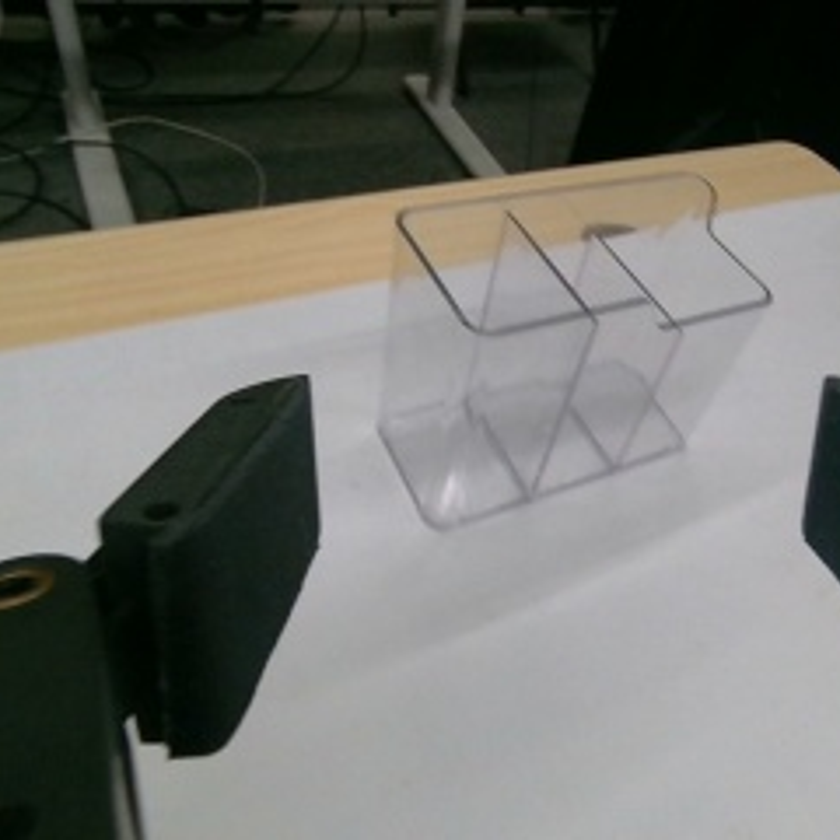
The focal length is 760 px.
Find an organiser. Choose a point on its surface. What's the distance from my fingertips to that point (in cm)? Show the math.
Where the fingertips would meet: pixel (583, 464), depth ≈ 11.2 cm
Organiser: pixel (568, 358), depth ≈ 24.5 cm
Ahead = object depth - fingertip depth = 24.5 - 11.2 = 13.3 cm
Right of the fingertips ≈ 0.8 cm
Down from the fingertips ≈ -2.6 cm
Total distance = √(ahead² + right² + down²) = √(13.3² + 0.8² + (-2.6)²) = 13.6 cm
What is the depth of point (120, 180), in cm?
136.2
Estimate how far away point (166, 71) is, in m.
1.672
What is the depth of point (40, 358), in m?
0.302
